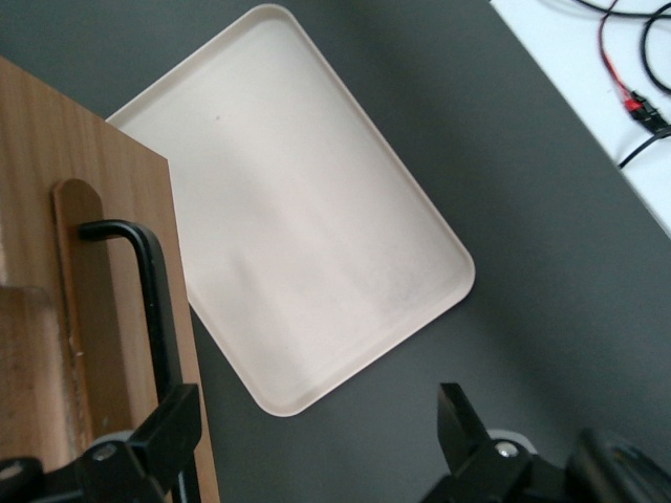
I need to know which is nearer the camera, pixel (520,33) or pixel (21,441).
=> Pixel (21,441) is closer to the camera.
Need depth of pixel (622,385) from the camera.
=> Roughly 409 millimeters from the viewpoint.
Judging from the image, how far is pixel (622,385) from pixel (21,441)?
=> Estimated: 487 millimeters.
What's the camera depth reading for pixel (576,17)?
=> The camera is 422 millimeters from pixel (576,17).
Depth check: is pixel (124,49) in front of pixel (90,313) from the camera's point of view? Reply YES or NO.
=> NO
